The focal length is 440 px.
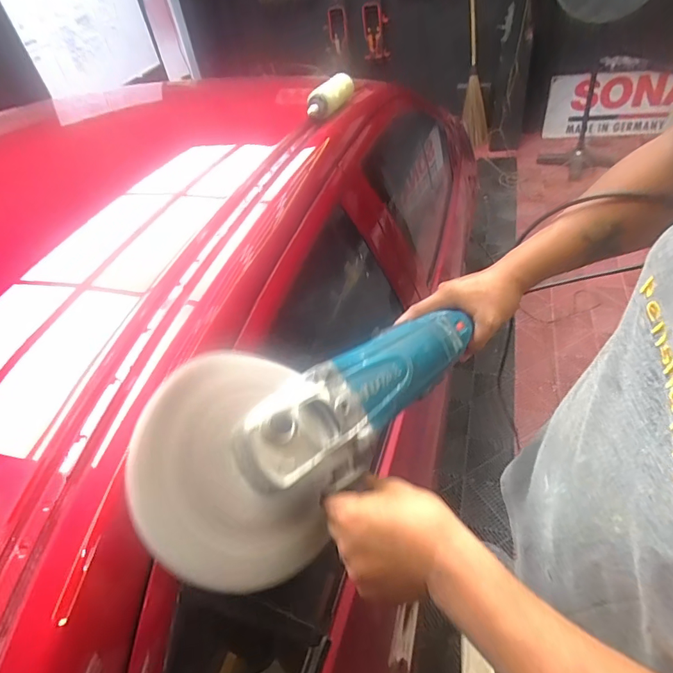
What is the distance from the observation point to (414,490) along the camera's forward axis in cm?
38.5

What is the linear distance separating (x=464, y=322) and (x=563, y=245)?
142 millimetres

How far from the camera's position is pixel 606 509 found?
1.050 feet

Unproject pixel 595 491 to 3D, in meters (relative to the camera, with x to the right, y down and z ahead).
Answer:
(0.195, 0.117, 0.330)

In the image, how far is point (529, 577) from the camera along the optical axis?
0.48 meters

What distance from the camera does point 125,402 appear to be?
0.46 metres

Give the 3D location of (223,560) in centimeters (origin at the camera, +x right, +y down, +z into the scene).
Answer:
(-10.4, 20.5, 40.1)

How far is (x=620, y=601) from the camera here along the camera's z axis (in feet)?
1.07

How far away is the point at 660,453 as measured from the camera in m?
0.28

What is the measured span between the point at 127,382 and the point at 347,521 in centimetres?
27.0

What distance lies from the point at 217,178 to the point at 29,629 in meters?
1.10

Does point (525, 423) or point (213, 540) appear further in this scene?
point (525, 423)

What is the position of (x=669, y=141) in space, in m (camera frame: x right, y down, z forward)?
(0.347, -0.203, 0.456)

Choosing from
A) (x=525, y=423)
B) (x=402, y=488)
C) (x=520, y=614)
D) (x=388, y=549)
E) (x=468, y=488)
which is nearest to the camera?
(x=520, y=614)

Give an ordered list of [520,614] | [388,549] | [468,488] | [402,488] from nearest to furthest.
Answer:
[520,614] < [388,549] < [402,488] < [468,488]

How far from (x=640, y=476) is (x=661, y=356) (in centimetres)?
8.1

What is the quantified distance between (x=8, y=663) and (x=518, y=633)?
0.38m

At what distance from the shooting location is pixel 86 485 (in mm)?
405

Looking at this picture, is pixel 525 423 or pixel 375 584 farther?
pixel 525 423

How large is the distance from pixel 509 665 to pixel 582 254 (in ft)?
1.37

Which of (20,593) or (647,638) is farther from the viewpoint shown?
(20,593)

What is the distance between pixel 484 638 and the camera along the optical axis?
1.008ft

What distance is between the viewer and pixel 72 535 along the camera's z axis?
384 mm
